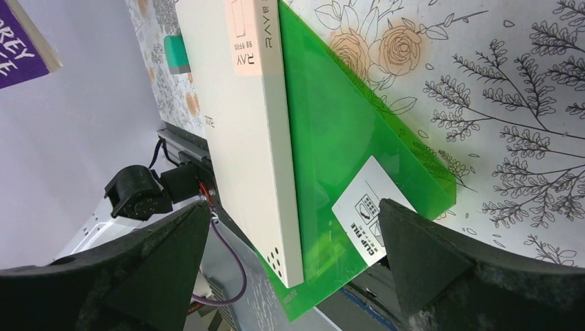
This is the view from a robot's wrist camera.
Depth of the spot at pixel (407,257) from the viewer? A rough figure will do.
Seen from the camera, the spot at pixel (407,257) lies at a depth of 0.11 m.
Determine whether the spot at pixel (389,214) is located at a distance greater than 0.09 m from the camera. (yes/no)
Yes
Now find how far the spot at pixel (443,176) is from the spot at pixel (407,257). A rough figure will do.
As the crow flies, the spot at pixel (407,257) to the spot at pixel (443,176) is 0.07 m.
The spot at pixel (443,176) — depth? A rough figure will do.
The spot at pixel (443,176) lies at roughly 0.16 m from the camera.
Give me the range from the camera to the spot at pixel (291,44). A rough figure will do.
The range from the camera to the spot at pixel (291,44) is 0.23 m.
